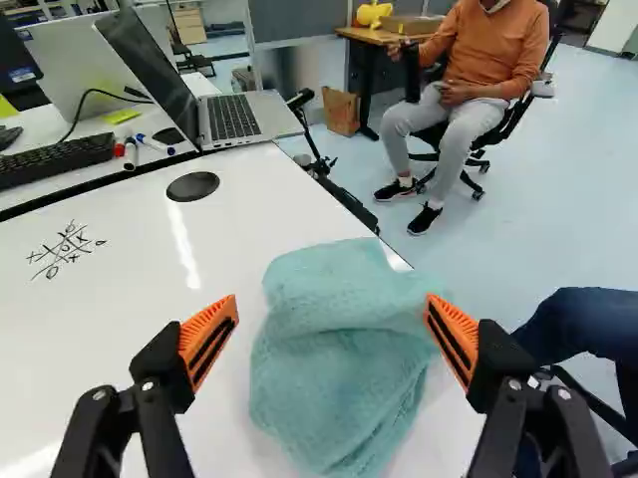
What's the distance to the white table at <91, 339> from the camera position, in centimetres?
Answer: It's roughly 24.1 cm from the lens.
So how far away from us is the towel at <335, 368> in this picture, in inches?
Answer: Somewhere near 7.0 in.
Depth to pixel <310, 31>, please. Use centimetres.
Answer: Looks like 185.7 cm.
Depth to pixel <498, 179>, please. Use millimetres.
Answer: The camera is 1760 mm from pixel <498, 179>.
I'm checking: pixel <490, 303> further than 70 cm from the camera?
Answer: Yes
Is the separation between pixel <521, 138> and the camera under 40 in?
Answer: No
